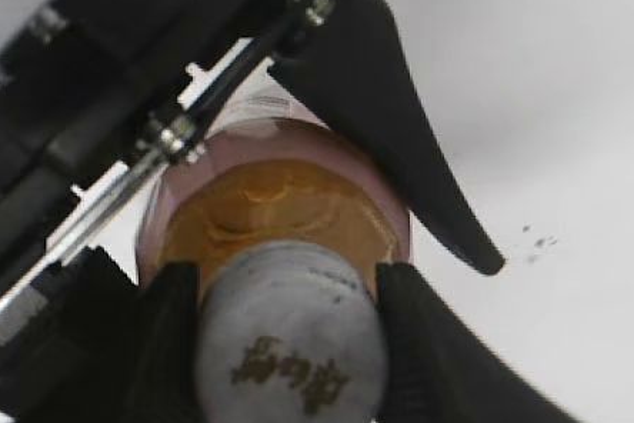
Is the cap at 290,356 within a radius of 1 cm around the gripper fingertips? No
